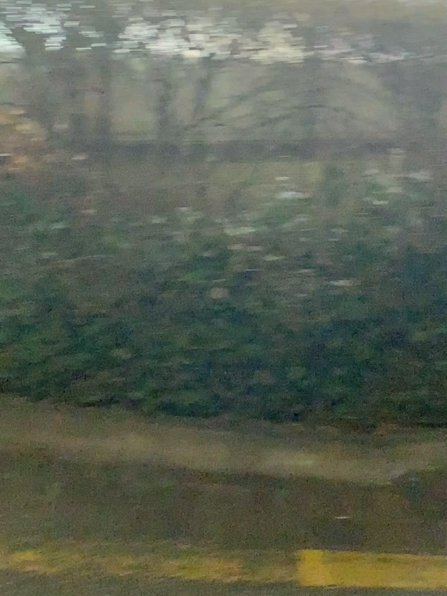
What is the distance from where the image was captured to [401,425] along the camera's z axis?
106 inches

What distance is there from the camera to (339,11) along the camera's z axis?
83.4 inches

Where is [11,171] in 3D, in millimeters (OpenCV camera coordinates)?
(-655, -393, 2377)

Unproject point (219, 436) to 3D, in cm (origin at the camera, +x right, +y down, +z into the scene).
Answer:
(-1, 46, 266)

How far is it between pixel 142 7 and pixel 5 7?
1.27 feet

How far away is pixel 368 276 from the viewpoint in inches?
96.7

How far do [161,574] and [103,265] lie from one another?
0.97 meters

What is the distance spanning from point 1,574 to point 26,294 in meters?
0.89

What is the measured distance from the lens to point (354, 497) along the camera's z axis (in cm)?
250

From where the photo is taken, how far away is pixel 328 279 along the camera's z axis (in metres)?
2.49

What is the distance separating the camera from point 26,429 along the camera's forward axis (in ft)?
8.68

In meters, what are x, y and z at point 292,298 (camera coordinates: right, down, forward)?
(0.22, 0.00, 2.52)

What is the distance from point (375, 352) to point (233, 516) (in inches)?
27.2

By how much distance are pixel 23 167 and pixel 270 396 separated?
43.4 inches

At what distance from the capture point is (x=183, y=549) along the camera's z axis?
223 centimetres

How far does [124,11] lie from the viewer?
2.11m

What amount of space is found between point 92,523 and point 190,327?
668 millimetres

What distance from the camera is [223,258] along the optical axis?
8.27 ft
